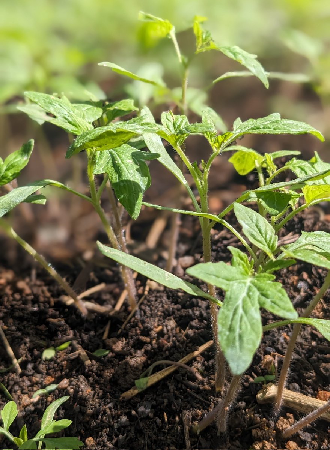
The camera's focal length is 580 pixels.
> I'd like the real length of the green stem @ [110, 230], please. [millimetres] Roughly is fine. Answer in JSON.
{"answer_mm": 51}
> Checking: how far is the green stem @ [110, 230] from my camera right now in millimetres? Roughly is fine. Answer in JSON.
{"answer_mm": 183}
